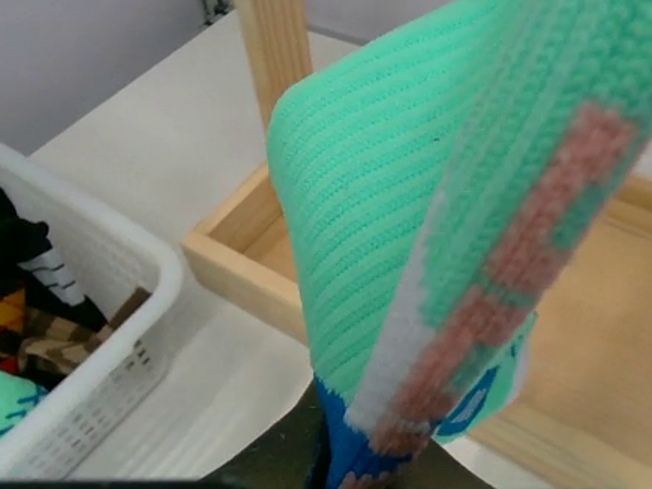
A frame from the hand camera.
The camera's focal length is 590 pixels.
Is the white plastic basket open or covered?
Open at the top.
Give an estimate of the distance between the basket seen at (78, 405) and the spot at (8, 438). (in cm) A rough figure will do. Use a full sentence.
The real-world distance between the basket seen at (78, 405) and the spot at (8, 438) is approximately 5 cm.
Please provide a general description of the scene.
A mint-green knitted item, resembling a sock, with pink, white and blue patterning is held close to the camera by the gripper. Behind it, a light wooden tray or box with an upright wooden post rests on a white surface. To the left is a white perforated plastic basket containing several colourful fabric items.
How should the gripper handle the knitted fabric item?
It should hold the fabric firmly but gently, taking care not to snag or overstretch the knit.
